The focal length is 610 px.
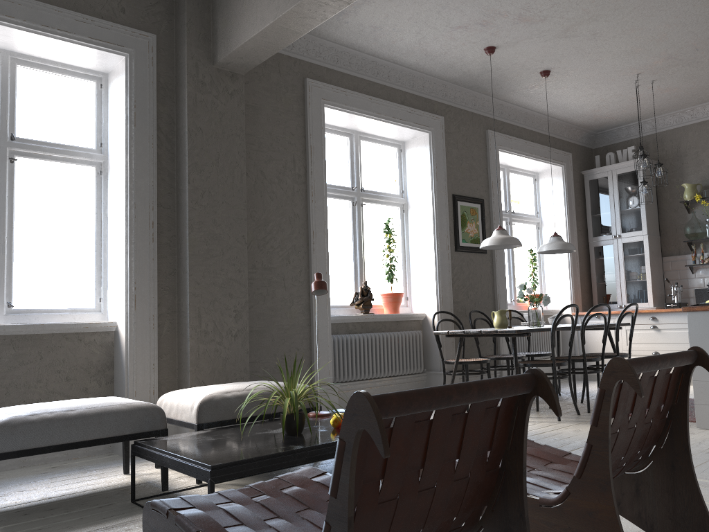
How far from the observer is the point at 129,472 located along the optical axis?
3.61 metres

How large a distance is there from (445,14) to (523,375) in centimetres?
435

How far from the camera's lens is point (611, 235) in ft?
26.2

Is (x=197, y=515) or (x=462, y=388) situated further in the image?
(x=197, y=515)

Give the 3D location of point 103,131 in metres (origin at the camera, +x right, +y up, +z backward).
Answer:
(-2.06, 1.00, -4.56)

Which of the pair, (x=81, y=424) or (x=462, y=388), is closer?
(x=462, y=388)

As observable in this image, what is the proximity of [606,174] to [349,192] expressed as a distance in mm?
3851

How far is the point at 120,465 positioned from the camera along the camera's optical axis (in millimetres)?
3808

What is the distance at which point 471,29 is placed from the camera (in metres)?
5.27

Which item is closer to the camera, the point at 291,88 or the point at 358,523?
the point at 358,523

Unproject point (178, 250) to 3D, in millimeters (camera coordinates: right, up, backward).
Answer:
(-1466, 113, -4435)

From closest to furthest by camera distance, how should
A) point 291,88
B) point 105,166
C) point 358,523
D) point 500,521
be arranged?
point 358,523 → point 500,521 → point 105,166 → point 291,88

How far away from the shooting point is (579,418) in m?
4.93

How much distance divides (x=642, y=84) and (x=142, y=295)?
18.3ft

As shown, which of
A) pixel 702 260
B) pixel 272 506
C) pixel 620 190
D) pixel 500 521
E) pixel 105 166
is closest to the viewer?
pixel 500 521

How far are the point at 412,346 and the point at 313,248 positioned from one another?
160cm

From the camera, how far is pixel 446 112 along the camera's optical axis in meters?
6.61

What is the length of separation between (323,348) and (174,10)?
290 cm

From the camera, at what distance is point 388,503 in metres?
1.15

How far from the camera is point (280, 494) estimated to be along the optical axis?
1.74 metres

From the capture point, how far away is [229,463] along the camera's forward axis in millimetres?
2446

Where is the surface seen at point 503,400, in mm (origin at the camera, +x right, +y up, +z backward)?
(262, -287, -1316)

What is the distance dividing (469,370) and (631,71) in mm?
3498
